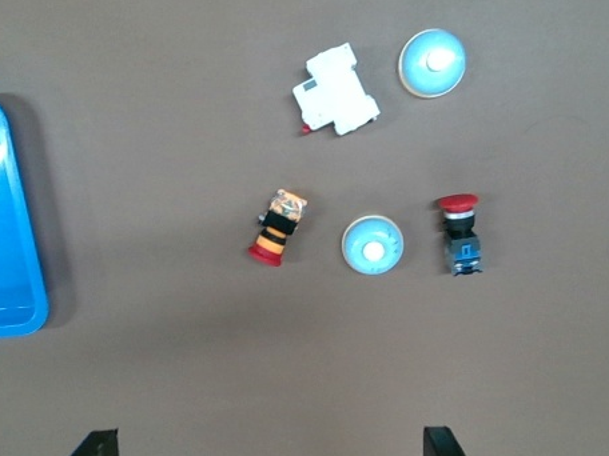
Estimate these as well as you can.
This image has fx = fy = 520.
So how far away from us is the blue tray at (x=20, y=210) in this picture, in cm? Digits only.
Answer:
54.2
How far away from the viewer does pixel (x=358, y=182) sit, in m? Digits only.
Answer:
0.547
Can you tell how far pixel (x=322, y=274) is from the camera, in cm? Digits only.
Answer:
56.6
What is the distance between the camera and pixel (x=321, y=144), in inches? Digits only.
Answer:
21.4
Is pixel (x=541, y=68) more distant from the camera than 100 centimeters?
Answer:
No
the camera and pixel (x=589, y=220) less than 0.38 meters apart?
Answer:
No
